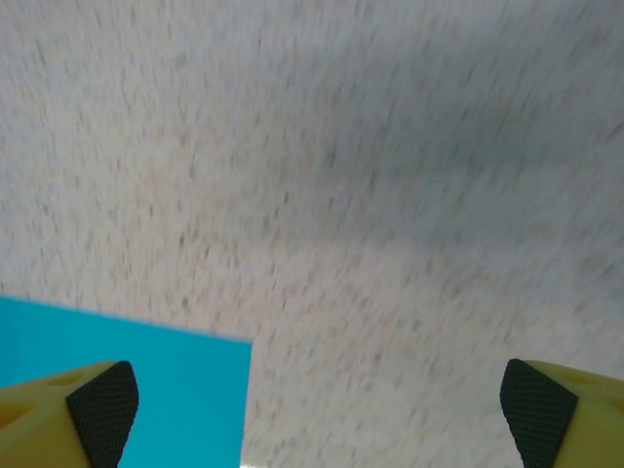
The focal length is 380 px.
**Pick the nearer of the surface at column 457, row 147 and the surface at column 556, row 424.**
The surface at column 556, row 424.

**Pick the nearer of the surface at column 438, row 177 and the surface at column 517, row 397.**
The surface at column 517, row 397.

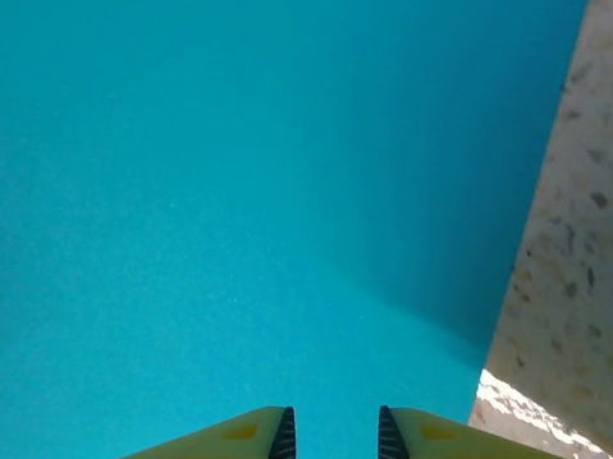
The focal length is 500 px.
**Pick the nearer of the surface at column 434, row 421 and the surface at column 448, row 404.**
The surface at column 434, row 421.

**Pick the nearer of the surface at column 204, row 214 and the surface at column 352, row 47.**
The surface at column 352, row 47.

